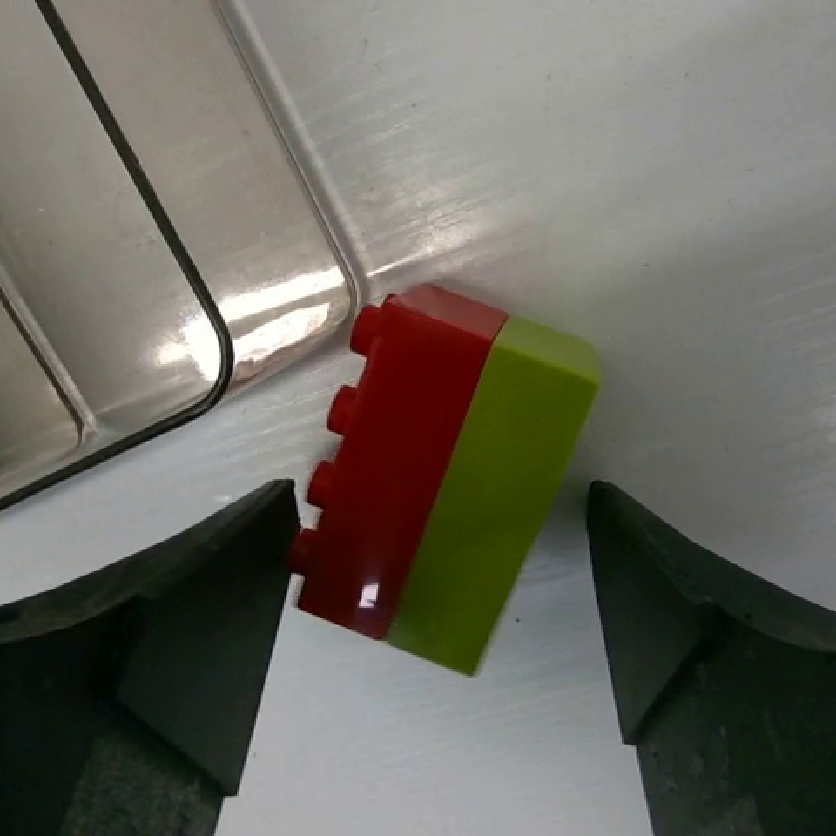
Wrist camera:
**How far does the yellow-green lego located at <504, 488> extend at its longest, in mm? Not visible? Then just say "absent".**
67

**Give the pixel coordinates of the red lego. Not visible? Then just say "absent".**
<391, 471>

